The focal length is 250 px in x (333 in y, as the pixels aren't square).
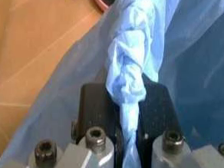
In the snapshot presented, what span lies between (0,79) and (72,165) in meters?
0.521

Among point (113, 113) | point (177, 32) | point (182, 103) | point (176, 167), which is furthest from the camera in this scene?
point (182, 103)

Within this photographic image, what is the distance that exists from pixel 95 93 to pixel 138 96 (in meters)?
0.022

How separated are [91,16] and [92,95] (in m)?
0.600

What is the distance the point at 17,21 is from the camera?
0.625 metres

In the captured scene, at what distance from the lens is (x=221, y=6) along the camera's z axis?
0.610 feet

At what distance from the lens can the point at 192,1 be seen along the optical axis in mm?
181

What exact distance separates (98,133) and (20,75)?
0.503 metres

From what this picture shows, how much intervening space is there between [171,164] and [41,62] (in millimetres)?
537

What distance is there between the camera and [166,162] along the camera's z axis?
0.086 metres

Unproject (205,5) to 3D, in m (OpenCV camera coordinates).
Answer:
(0.068, -0.043, 0.184)

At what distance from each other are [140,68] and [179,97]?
0.527 feet

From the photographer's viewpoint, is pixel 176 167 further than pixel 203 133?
No

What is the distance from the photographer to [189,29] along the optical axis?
20.0 cm

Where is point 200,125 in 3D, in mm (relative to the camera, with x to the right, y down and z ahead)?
(94, 33, 270)

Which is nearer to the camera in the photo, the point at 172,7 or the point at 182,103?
the point at 172,7

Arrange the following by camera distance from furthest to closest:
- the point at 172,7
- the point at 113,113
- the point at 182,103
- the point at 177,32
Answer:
1. the point at 182,103
2. the point at 177,32
3. the point at 172,7
4. the point at 113,113

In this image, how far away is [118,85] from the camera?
0.332 ft

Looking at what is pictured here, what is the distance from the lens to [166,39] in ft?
0.672

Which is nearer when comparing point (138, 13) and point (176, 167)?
point (176, 167)

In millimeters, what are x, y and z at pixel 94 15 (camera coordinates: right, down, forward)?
(-49, -143, 696)

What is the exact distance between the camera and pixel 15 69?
562 mm

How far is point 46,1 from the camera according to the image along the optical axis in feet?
2.229
